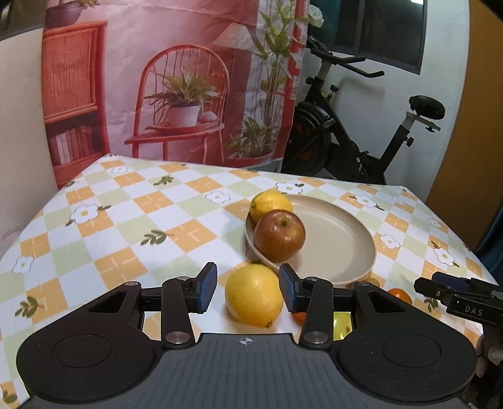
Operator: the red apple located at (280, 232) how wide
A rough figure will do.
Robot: ~6 cm
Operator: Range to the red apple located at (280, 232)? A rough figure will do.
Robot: ~26 cm
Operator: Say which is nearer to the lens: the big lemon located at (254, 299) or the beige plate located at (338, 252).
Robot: the big lemon
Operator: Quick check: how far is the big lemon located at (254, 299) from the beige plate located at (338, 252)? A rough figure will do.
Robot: ~18 cm
